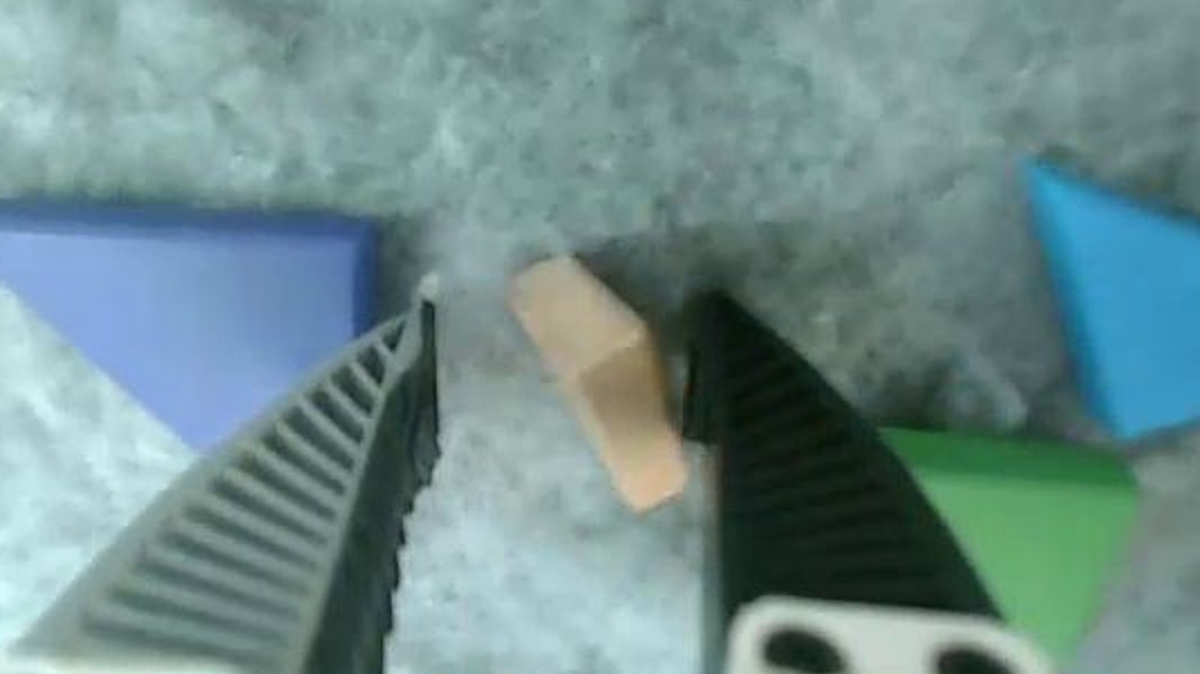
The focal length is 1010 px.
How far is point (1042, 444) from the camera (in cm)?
12.2
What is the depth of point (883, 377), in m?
0.124
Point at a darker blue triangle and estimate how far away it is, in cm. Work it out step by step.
Pixel: (184, 296)
Edges: (145, 407), (158, 201)
Size in the image = √((158 - 145)² + (407 - 201)²) = 206 px
Real size ≈ 2.7 cm
Depth = focal length × real size / size in the image = 1010 × 2.7 / 206 = 13.2 cm
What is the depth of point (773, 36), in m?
0.109
